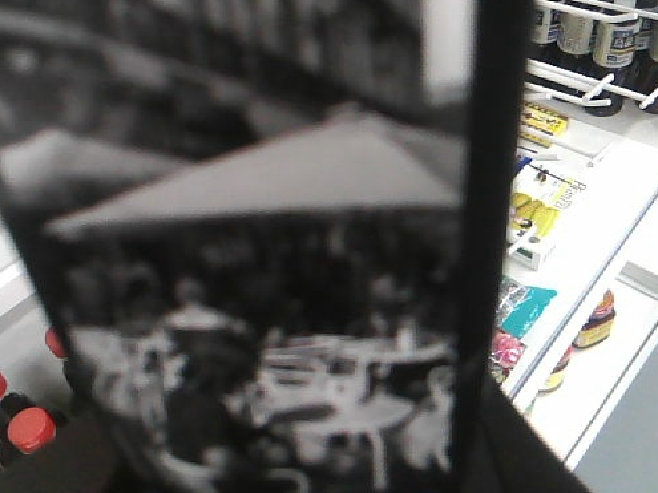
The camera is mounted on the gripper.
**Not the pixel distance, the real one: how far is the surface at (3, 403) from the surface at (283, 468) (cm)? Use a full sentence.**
The straight-line distance between the surface at (3, 403) and the surface at (283, 468) is 60.1 cm.

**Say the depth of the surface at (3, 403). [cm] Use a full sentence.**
From the viewpoint of this photo, the surface at (3, 403) is 58.7 cm away.

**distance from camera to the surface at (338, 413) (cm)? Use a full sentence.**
The camera sees the surface at (338, 413) at a depth of 6.7 cm.

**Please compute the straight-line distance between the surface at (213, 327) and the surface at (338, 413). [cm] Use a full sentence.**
The Euclidean distance from the surface at (213, 327) to the surface at (338, 413) measures 1.6 cm.

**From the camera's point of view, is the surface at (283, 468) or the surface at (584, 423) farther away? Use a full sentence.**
As for the surface at (584, 423) and the surface at (283, 468), the farther away is the surface at (584, 423).

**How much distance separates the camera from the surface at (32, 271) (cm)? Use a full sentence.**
The scene depth at the surface at (32, 271) is 6.1 cm.

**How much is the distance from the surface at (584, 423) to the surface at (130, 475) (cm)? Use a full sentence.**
Measured in 3D, the distance from the surface at (584, 423) to the surface at (130, 475) is 101.6 cm.

